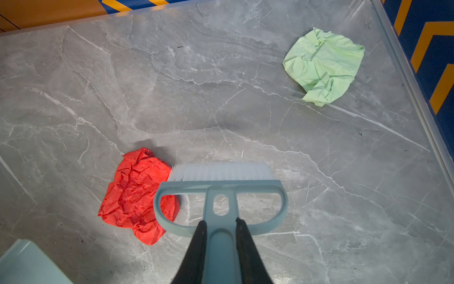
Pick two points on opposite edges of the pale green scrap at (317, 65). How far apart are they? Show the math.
Real size ~ 10.7 cm
Edges: (289, 51), (351, 82)
Size in the image = sqrt((351 - 289)**2 + (82 - 51)**2) = 69 px
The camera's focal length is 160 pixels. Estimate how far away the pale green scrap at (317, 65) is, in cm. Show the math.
Distance from the camera = focal length * real size / size in the image = 160 * 10.7 / 69 = 24.8 cm
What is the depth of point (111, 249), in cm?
23.0
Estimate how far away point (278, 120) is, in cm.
25.8
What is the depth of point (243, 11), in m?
0.311
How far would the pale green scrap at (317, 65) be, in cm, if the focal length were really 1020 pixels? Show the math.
Distance from the camera = focal length * real size / size in the image = 1020 * 10.7 / 69 = 158.2 cm
